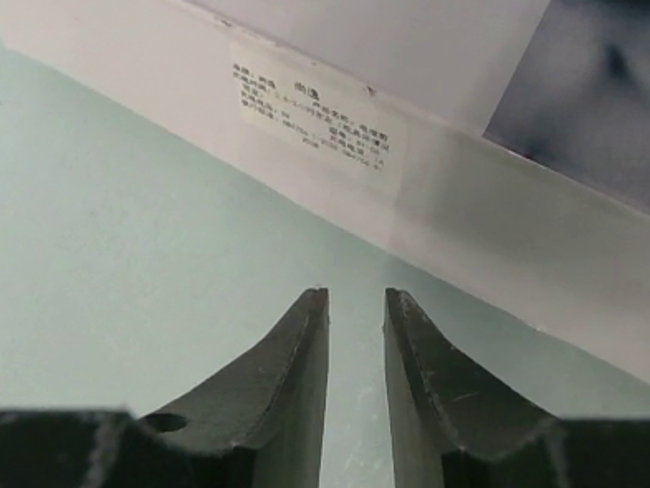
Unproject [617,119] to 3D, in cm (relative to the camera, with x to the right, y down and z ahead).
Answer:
(4.3, -1.8, 9.1)

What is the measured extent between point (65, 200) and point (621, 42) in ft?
0.634

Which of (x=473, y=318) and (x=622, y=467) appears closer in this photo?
(x=622, y=467)

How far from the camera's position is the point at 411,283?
0.625 feet

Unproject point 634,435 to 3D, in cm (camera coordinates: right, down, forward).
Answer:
(1.6, 1.0, 3.3)

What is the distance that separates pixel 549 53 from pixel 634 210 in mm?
27

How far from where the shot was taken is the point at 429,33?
0.330 ft

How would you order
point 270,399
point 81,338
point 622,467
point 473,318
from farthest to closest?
point 81,338
point 473,318
point 270,399
point 622,467

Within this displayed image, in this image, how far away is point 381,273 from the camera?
19.4cm

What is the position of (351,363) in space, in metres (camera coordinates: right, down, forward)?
(0.008, 0.035, 0.194)

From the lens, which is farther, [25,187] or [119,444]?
[25,187]

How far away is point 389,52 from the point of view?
0.101 meters

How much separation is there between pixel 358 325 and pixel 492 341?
0.130 ft

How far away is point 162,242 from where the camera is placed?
217mm

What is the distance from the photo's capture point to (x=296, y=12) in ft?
0.348

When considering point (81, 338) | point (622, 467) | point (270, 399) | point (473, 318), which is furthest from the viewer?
point (81, 338)

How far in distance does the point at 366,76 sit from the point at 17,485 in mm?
81

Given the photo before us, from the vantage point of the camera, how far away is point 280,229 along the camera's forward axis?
0.203 meters

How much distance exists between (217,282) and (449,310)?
7.4 centimetres

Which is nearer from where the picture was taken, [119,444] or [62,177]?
[119,444]

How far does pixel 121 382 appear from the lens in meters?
0.212

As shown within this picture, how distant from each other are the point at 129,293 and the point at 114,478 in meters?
0.192

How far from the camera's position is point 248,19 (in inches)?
4.25
